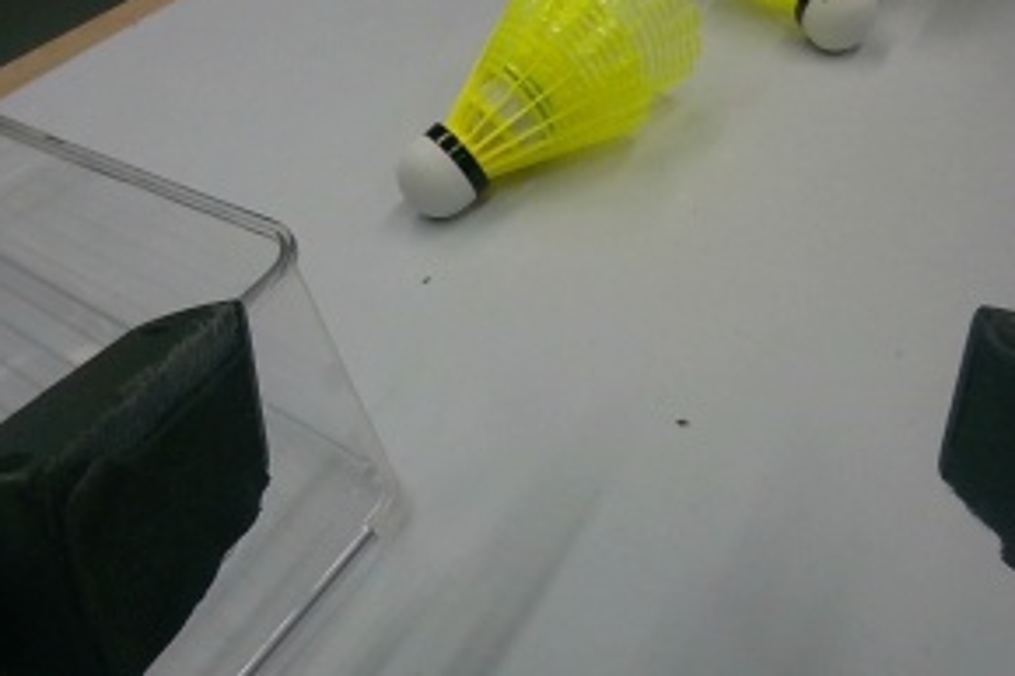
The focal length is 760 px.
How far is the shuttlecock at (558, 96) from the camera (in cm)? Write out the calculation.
Physical size ≈ 4.9 cm
Edge pixels: (494, 37), (604, 139)
Size in pixels = √((604 − 494)² + (139 − 37)²) = 150 px
Depth = focal length × physical size ÷ size in pixels = 760 × 4.9 ÷ 150 = 24.8 cm
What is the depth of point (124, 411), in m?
0.070
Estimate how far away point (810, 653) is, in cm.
14.7
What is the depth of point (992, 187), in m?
0.235
